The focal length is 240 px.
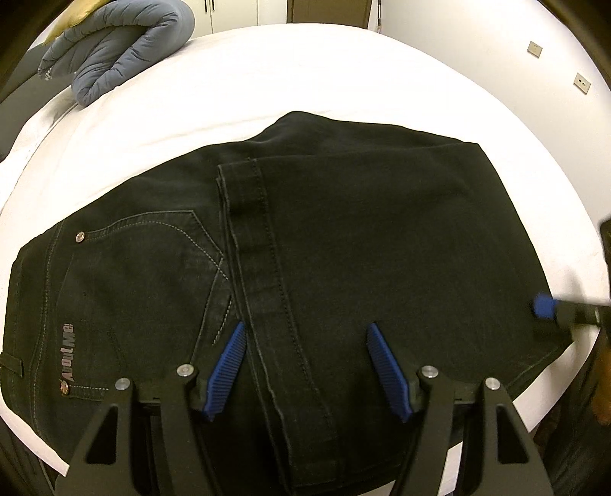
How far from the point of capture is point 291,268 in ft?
0.409

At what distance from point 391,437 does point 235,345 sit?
0.308ft

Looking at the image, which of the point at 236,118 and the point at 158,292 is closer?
the point at 158,292

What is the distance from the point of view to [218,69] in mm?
311

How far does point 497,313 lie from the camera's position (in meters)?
0.120

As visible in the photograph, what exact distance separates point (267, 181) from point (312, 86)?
0.227 metres

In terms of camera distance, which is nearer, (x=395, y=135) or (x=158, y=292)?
(x=158, y=292)

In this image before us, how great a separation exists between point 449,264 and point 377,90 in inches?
10.97

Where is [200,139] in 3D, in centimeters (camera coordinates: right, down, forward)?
(-10.8, -12.6, 20.2)

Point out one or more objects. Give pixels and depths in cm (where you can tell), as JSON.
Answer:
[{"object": "rolled grey-blue duvet", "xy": [115, 50]}, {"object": "white bed", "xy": [306, 76], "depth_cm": 27.7}]

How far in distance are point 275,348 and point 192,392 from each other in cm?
5.0

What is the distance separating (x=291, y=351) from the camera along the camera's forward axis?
0.357ft

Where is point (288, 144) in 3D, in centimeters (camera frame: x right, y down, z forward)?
(-1.2, -8.3, 15.2)

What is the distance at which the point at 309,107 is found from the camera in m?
0.228

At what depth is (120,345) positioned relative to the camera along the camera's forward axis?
10.3 cm

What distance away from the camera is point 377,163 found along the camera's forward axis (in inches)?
5.79

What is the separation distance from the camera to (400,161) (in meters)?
0.150

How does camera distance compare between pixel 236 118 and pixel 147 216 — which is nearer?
pixel 147 216
